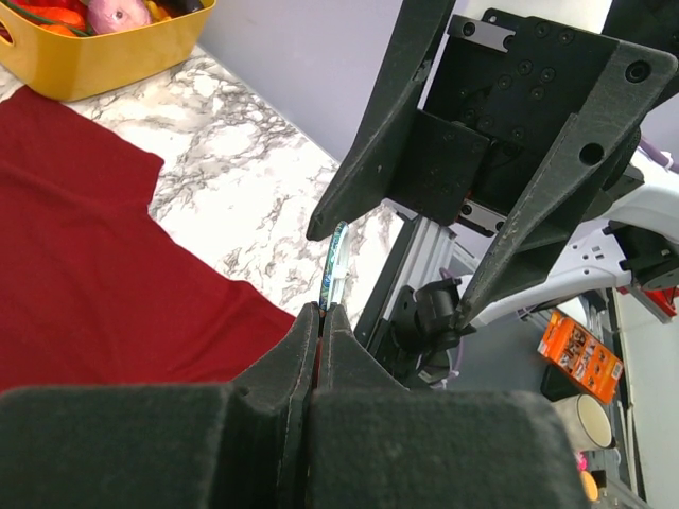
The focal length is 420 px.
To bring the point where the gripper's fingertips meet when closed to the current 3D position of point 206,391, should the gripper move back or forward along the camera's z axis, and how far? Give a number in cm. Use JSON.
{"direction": "back", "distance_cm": 11.4}

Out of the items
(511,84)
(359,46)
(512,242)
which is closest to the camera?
(512,242)

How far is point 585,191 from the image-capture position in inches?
6.63

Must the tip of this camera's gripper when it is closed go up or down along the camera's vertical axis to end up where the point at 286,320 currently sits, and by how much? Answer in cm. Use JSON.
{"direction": "down", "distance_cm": 6.5}

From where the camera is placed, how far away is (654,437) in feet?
7.112

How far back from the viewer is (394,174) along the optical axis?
0.219 meters

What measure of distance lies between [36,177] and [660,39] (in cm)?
57.7

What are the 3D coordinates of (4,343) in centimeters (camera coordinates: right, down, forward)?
(-32.3, 8.0, 39.3)

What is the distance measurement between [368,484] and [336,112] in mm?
823

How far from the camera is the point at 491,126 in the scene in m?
0.193

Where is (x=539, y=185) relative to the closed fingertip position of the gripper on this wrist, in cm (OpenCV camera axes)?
(8.1, -4.7, 0.7)

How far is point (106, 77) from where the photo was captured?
1.827ft

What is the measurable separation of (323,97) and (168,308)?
49.8cm

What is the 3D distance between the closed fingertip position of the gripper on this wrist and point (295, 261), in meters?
0.489

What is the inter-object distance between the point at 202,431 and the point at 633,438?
114.86 inches

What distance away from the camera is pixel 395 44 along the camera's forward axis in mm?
185

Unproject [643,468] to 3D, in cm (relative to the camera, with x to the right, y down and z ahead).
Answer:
(158.1, 109.6, 215.9)

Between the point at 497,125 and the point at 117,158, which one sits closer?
the point at 497,125

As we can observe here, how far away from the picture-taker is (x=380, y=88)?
185 mm

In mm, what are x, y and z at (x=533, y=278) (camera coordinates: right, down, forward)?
(86, 8, 186)

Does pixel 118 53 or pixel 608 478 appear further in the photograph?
pixel 608 478

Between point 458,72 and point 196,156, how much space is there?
514 mm

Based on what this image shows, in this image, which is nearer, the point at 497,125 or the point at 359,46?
the point at 497,125

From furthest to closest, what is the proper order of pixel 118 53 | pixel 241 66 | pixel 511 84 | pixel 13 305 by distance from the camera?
pixel 241 66
pixel 118 53
pixel 13 305
pixel 511 84

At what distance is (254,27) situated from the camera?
2.443 feet

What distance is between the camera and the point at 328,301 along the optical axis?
0.136 meters

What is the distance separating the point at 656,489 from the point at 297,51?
263.2cm
